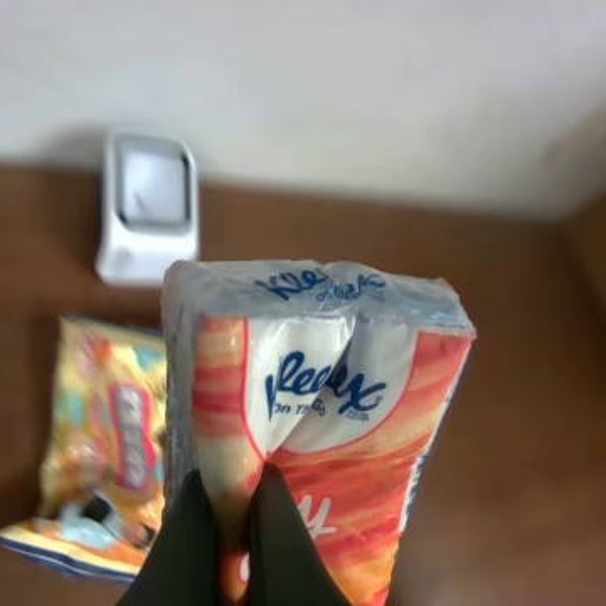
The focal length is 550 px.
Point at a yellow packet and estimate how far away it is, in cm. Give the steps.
Position in the image: (90, 532)
Opposite edges: (65, 572), (138, 331)
Span in pixels = sqrt((138 - 65)^2 + (572 - 331)^2) = 252 px
Real span: about 18.7 cm
Depth = focal length * real span / span in pixels = 550 * 18.7 / 252 = 40.8 cm
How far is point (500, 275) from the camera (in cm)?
83.3
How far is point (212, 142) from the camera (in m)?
0.603
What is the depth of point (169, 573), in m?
0.061
